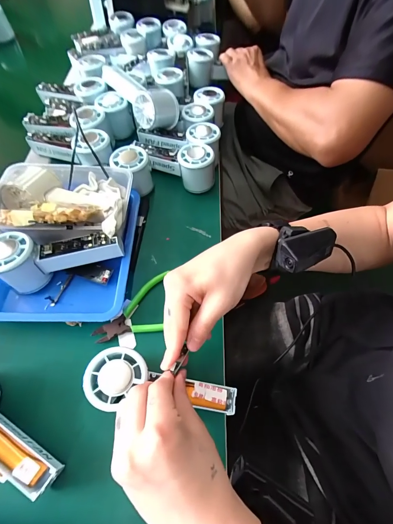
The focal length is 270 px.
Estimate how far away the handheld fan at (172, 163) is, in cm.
45.7
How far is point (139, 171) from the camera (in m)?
0.399
